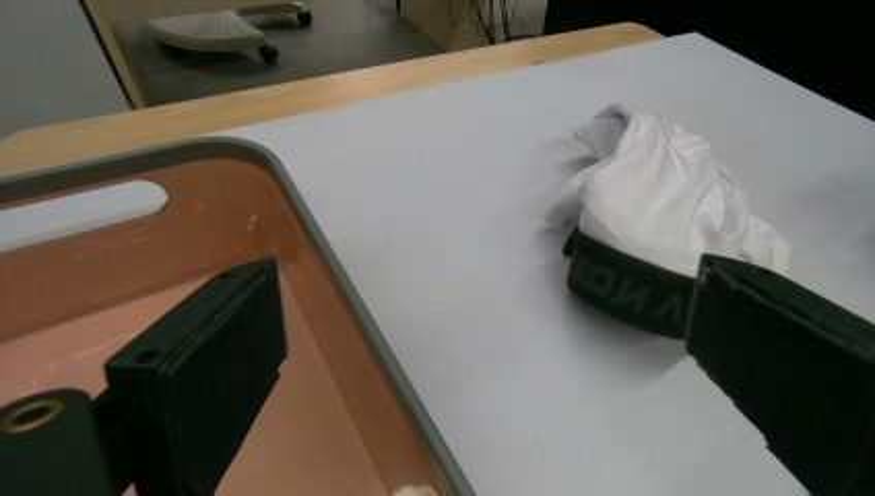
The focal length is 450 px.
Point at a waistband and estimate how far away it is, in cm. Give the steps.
Position in the image: (622, 282)
Endpoints: (612, 317), (638, 259)
Apparent span = √((638 - 612)² + (317 - 259)²) = 64 px
Physical span ≈ 3.5 cm
Distance = focal length × physical span / apparent span = 450 × 3.5 / 64 = 24.6 cm
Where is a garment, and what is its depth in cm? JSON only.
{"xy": [669, 197], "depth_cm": 27.2}
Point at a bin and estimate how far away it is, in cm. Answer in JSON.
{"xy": [337, 275], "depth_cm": 17.6}
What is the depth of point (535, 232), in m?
0.332
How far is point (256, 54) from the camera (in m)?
1.730
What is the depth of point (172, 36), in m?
1.585
